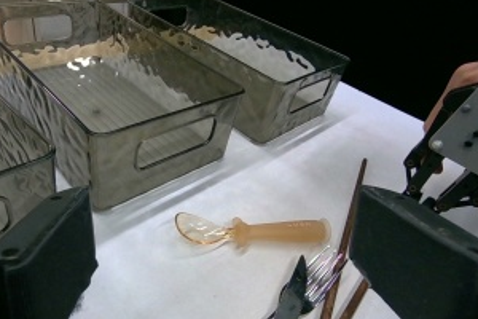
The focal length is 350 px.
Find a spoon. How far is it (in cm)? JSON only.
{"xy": [298, 232], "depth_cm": 27.7}
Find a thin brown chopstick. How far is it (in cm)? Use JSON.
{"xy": [329, 305], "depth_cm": 23.9}
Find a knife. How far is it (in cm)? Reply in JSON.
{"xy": [289, 311], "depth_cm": 23.1}
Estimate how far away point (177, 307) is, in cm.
22.6
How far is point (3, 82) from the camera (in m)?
0.330
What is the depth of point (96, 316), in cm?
21.3
